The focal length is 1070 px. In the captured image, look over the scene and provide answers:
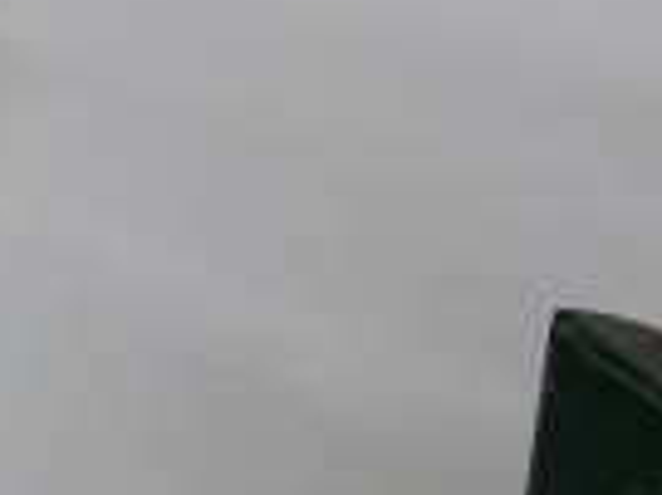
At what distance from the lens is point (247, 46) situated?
210 millimetres

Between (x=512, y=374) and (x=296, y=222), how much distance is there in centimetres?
4.5

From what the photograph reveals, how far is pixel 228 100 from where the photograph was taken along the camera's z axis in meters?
0.203

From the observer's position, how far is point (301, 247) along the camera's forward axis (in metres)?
0.184

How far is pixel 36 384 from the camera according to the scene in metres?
0.171

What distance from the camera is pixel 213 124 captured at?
200 mm

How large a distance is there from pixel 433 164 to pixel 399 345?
0.119 ft

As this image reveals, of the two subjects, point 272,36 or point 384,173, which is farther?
point 272,36

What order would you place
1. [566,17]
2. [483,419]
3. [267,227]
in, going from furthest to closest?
1. [566,17]
2. [267,227]
3. [483,419]

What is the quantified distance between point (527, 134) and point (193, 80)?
6.2 cm

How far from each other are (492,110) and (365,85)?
2.3 cm

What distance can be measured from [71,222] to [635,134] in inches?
3.84

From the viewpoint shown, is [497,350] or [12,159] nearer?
[497,350]

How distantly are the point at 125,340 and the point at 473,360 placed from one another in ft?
0.184

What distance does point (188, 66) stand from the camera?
8.22 inches

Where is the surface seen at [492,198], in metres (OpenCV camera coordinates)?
(0.026, -0.008, 0.187)

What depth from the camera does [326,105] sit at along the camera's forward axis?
20.1 centimetres

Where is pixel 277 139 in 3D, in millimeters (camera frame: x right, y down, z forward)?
(-11, -19, 197)

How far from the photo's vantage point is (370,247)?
0.183m

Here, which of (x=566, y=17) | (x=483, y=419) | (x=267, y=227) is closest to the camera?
(x=483, y=419)

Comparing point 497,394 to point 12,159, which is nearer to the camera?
point 497,394

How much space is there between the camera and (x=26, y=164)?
0.650 feet

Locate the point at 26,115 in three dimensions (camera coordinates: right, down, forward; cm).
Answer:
(-6.0, -2.6, 20.5)
